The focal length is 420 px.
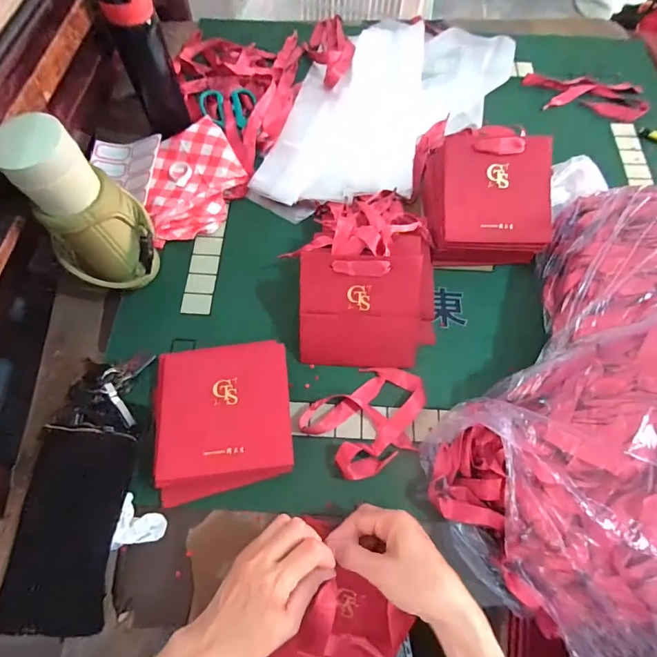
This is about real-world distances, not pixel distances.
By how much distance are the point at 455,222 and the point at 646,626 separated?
44.7cm

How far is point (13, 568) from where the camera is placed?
417 millimetres

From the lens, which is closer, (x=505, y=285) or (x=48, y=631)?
(x=48, y=631)

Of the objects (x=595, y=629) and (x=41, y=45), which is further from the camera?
(x=41, y=45)

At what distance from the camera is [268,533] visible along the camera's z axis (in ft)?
1.180

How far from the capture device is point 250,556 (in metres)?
0.345

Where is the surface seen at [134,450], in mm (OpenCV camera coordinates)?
(-212, 134, 461)

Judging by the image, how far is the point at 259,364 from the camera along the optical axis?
1.607 feet

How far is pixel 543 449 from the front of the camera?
38.9cm

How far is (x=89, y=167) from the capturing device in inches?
16.54

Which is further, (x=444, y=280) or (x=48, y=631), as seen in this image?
(x=444, y=280)

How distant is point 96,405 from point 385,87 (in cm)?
66.4

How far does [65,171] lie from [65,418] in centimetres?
27.5

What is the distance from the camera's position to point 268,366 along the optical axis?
0.488 meters

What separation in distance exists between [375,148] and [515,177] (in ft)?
0.732

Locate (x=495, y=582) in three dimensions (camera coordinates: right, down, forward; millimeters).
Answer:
(172, 260, 432)

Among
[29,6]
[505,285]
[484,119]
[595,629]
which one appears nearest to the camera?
[595,629]

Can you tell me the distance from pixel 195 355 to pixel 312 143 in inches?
15.43

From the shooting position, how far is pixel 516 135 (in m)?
0.542

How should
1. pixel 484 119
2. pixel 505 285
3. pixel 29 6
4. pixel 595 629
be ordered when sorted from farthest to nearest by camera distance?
pixel 484 119
pixel 505 285
pixel 29 6
pixel 595 629

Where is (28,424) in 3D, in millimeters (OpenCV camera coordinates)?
(-354, 113, 497)

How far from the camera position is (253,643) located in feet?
1.034

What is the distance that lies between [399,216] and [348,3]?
1054 mm
